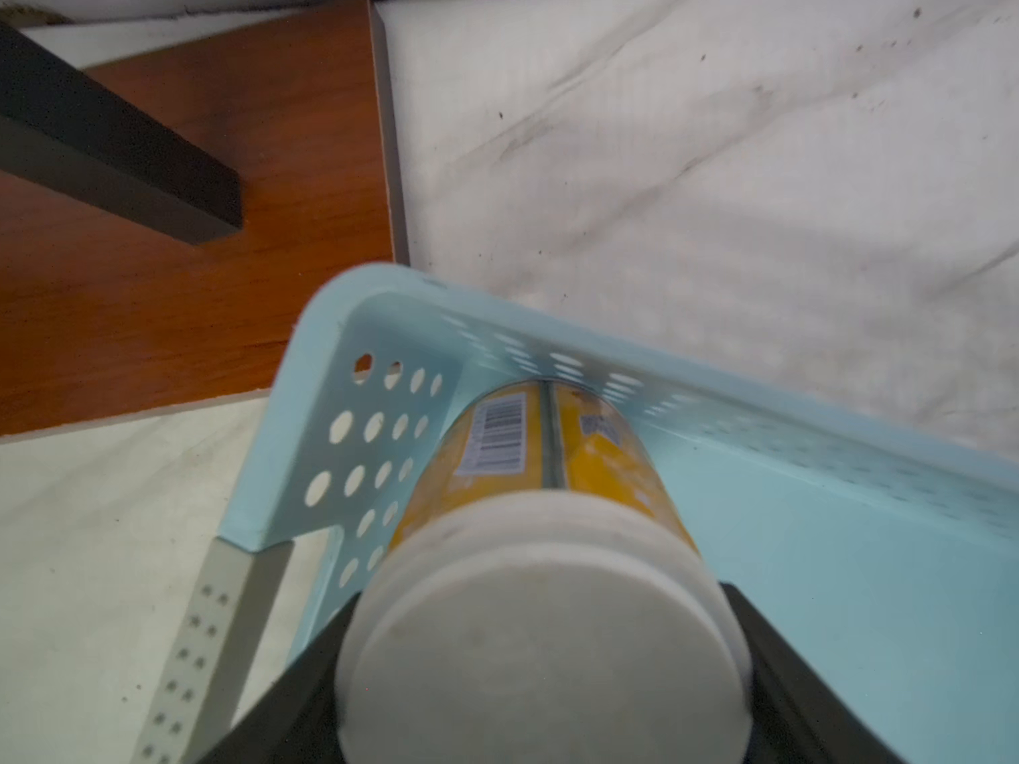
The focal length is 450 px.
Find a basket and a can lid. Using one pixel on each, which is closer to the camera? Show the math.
Basket: at (979, 594), depth ≈ 15.2 cm
Can lid: at (545, 639), depth ≈ 6.5 cm
Compare the depths: 6.5 < 15.2
Closer: can lid
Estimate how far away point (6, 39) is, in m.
0.112
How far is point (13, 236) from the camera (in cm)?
19.7
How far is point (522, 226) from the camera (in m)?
0.188
